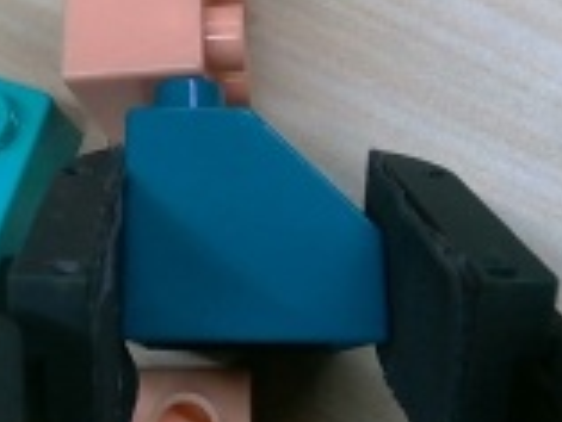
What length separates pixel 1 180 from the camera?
0.111 metres

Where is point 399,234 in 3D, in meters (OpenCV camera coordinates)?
(0.012, 0.002, 0.086)

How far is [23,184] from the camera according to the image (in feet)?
0.372

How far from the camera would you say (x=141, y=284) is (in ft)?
0.275

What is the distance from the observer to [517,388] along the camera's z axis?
0.245 feet

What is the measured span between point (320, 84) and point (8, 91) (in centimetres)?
5.2

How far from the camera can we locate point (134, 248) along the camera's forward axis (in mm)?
84

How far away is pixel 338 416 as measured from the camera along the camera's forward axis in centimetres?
12.2

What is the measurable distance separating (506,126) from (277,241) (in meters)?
0.060

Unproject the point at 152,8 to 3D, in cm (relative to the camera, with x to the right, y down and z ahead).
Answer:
(-1.5, -2.3, 8.7)

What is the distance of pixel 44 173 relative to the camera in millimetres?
118

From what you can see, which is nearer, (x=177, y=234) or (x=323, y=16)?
(x=177, y=234)

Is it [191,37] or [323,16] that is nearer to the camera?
[191,37]

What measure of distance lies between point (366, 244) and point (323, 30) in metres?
0.058

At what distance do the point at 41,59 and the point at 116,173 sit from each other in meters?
0.061

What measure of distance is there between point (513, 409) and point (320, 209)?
2.9cm

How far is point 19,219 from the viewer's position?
11.4 cm

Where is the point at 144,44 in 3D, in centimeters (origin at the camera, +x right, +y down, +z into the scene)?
(-1.5, -1.9, 8.6)

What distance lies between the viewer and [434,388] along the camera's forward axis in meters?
0.078

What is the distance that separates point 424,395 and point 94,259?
36 millimetres

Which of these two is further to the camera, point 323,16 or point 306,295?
point 323,16
